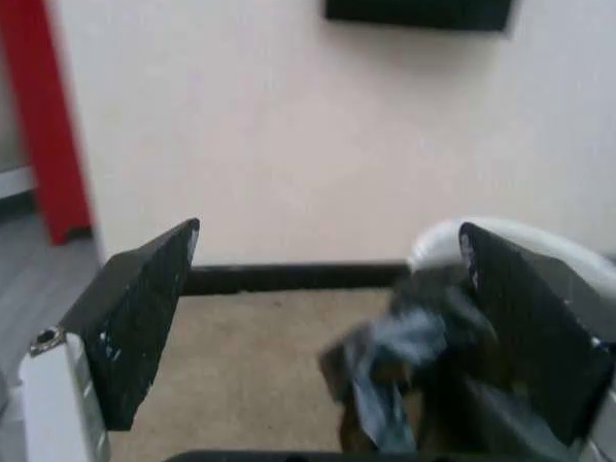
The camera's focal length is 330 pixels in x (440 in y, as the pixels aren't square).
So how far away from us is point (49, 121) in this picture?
708 millimetres
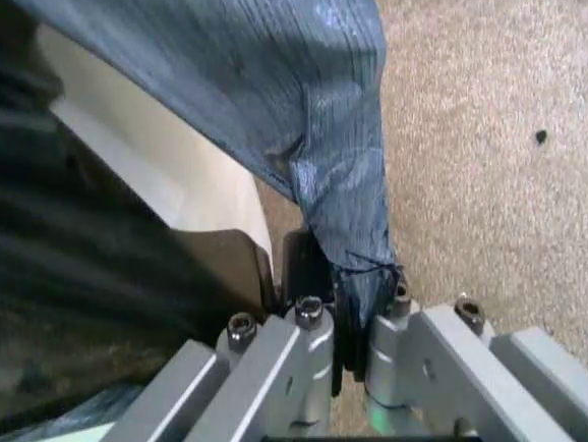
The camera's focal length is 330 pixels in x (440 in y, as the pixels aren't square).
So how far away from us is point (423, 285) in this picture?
257 millimetres
